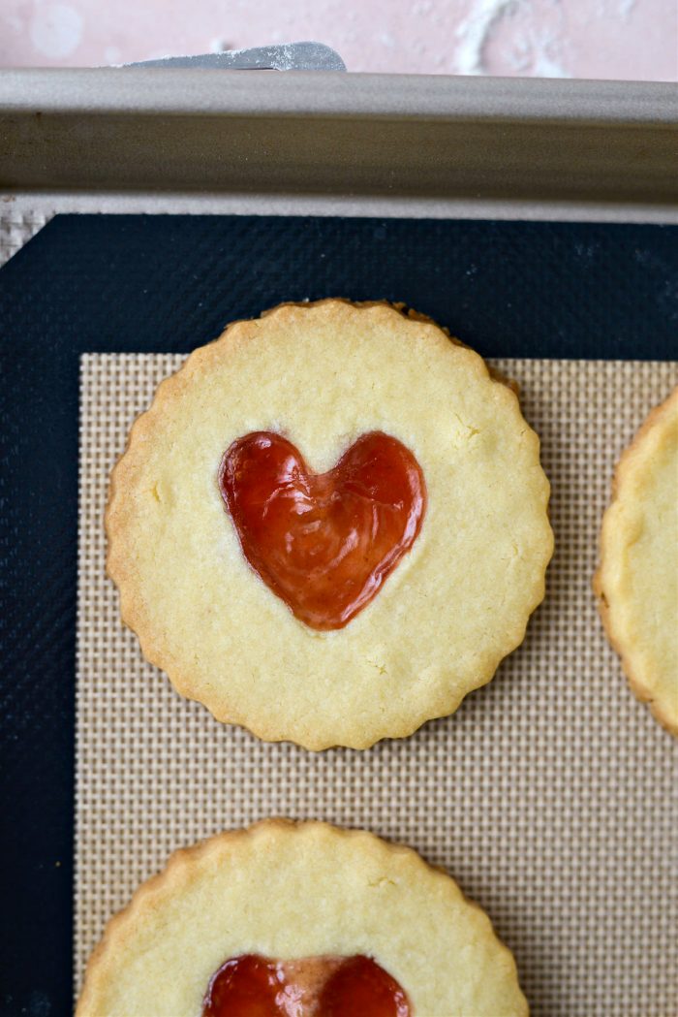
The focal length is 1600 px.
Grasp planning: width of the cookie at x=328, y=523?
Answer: 70 mm
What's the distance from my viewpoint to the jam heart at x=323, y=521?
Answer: It's 246 mm away.
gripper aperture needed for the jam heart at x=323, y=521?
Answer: Looks like 31 mm.
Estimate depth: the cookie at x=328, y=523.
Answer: Somewhere near 246 mm.
